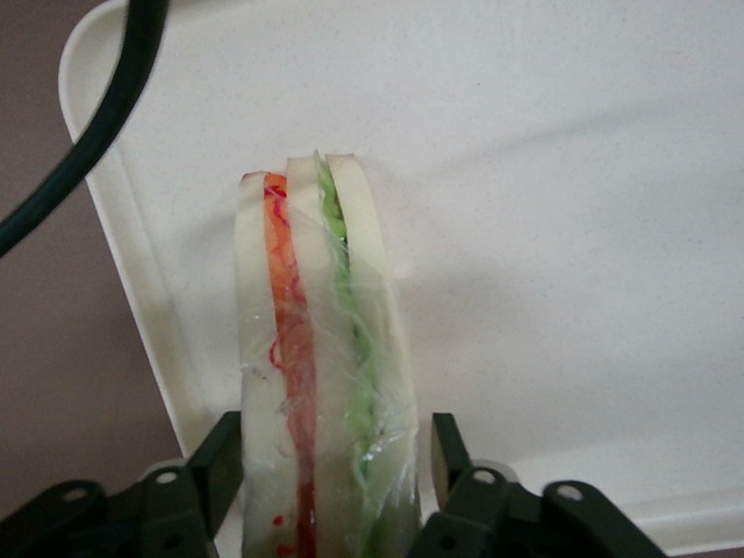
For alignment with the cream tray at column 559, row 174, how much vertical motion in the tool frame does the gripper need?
Up 92 mm.

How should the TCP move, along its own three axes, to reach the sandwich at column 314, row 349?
Left 6 mm, then up 39 mm, then back 26 mm.

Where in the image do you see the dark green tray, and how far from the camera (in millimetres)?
Not visible.

